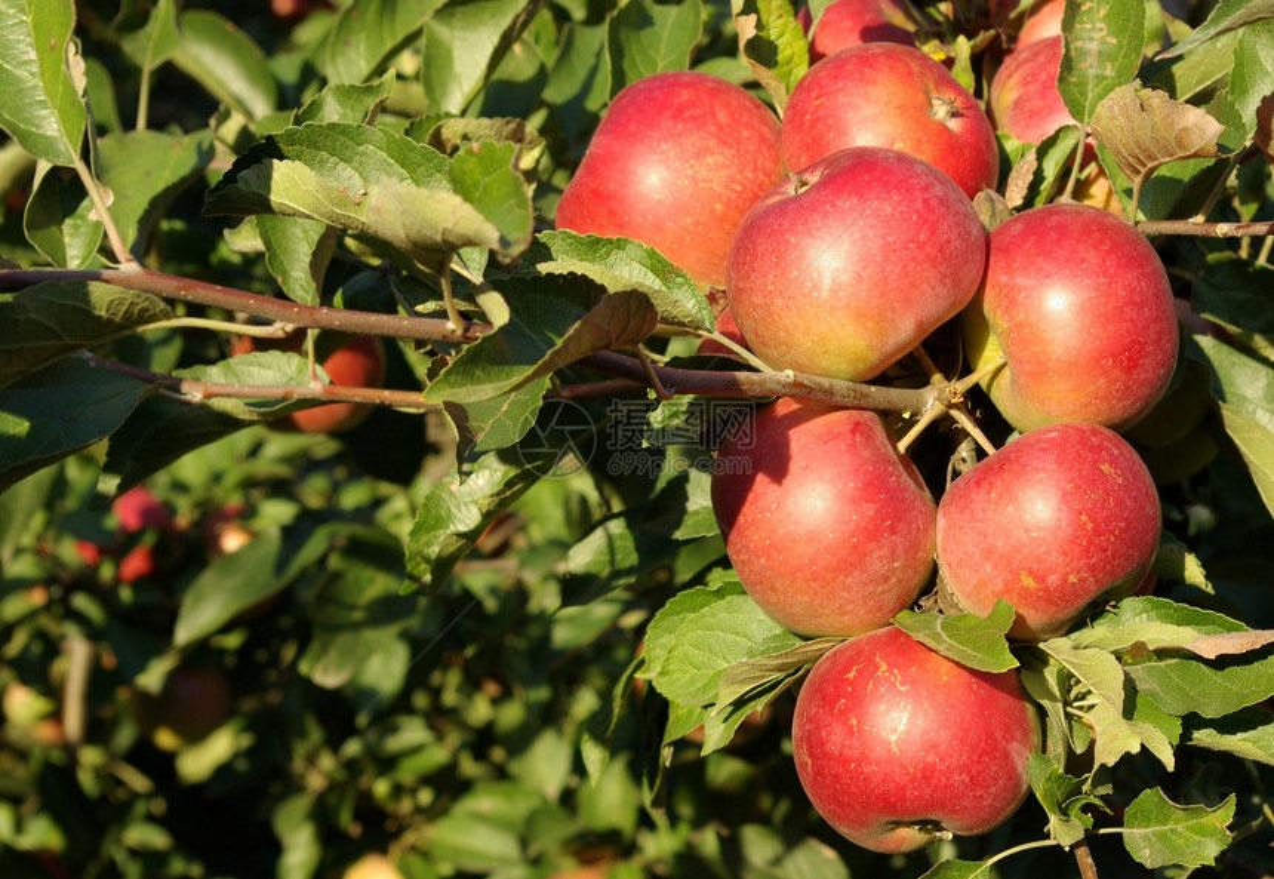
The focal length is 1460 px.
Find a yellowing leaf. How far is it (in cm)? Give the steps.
Position in the image: (1153, 131)
Endpoints: (1092, 122), (1216, 138)
Apparent size = √((1216 − 1092)² + (138 − 122)²) = 125 px
Physical size ≈ 3.9 cm
Distance from the camera = focal length × physical size ÷ apparent size = 1460 × 3.9 ÷ 125 = 45.6 cm
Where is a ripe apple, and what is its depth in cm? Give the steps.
Position in the image: (854, 264)
Endpoints: (738, 323), (969, 202)
Apparent size = √((969 − 738)² + (323 − 202)²) = 261 px
Physical size ≈ 8.0 cm
Distance from the camera = focal length × physical size ÷ apparent size = 1460 × 8.0 ÷ 261 = 44.8 cm
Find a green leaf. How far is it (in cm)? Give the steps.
Position in the image: (368, 190)
Endpoints: (234, 163), (528, 234)
Apparent size = √((528 − 234)² + (234 − 163)²) = 302 px
Physical size ≈ 8.6 cm
Distance from the camera = focal length × physical size ÷ apparent size = 1460 × 8.6 ÷ 302 = 41.6 cm
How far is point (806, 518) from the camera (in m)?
0.46
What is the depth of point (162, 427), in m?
0.54
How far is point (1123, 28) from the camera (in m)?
0.50
